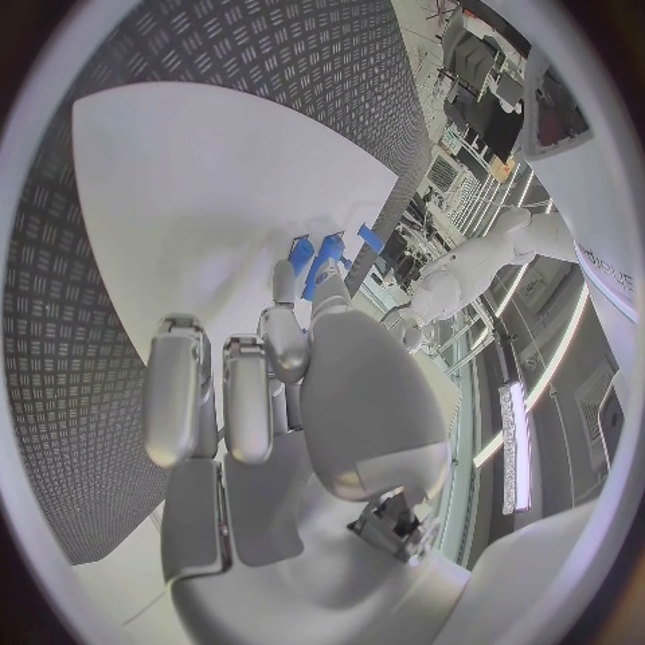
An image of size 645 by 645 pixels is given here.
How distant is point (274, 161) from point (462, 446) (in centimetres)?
254.9

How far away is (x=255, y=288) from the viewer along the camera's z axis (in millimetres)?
142

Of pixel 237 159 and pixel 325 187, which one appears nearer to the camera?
pixel 237 159

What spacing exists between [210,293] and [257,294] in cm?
5.0

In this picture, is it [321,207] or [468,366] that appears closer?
[321,207]

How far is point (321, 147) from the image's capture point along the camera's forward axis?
102mm

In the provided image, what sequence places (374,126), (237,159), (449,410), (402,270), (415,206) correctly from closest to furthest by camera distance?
(237,159), (374,126), (415,206), (449,410), (402,270)

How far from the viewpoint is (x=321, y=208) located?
150 millimetres

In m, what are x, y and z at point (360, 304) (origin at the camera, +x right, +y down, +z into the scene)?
(0.312, -0.100, 1.246)

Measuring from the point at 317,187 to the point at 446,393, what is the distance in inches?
56.56

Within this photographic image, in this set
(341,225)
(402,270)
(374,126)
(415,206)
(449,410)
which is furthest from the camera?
(402,270)

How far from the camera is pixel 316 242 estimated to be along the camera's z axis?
0.151 m

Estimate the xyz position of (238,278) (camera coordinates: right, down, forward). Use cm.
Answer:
(-5.5, -2.4, 11.8)

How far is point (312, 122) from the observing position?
8.3 cm

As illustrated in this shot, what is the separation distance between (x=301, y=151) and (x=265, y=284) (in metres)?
0.089

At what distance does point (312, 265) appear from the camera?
17.0 cm

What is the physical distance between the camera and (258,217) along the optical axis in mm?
100

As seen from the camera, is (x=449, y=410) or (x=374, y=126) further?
(x=449, y=410)

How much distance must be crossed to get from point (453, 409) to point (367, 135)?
4.891 feet

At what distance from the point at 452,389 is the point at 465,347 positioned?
1329 mm

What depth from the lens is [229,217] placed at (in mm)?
83

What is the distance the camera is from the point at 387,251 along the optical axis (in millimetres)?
1731

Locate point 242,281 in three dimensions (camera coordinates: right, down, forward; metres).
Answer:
(-0.054, -0.024, 0.123)
